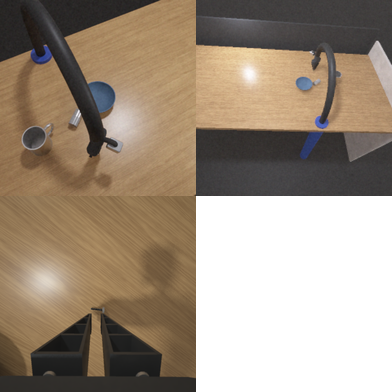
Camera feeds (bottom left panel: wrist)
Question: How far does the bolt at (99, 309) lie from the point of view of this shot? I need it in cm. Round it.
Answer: Somewhere near 14 cm.

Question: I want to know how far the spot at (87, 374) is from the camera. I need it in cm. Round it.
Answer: Depth: 16 cm.

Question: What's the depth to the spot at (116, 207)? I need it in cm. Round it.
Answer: Somewhere near 13 cm.

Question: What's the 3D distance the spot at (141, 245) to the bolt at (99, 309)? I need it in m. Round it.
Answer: Straight line: 0.09 m.

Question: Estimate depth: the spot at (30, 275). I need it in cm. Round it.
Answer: I'd say 14 cm.

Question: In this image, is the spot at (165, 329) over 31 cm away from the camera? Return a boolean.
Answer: False

